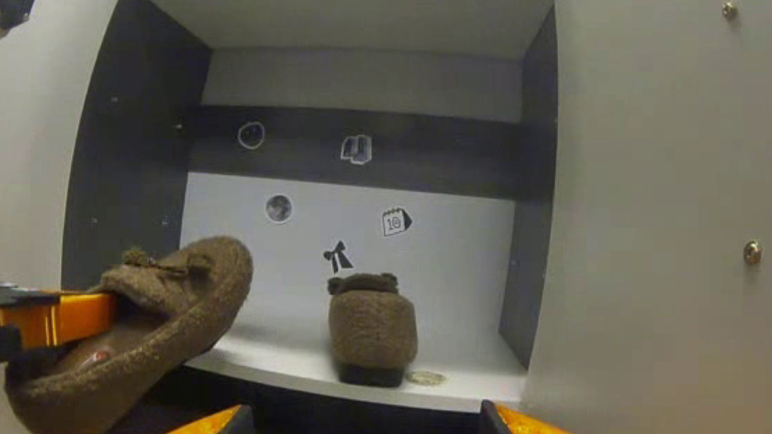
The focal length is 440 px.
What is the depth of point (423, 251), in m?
0.60
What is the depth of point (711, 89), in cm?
13.0
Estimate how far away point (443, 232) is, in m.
0.60
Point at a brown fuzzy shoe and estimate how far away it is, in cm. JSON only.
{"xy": [373, 337], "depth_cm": 34.2}
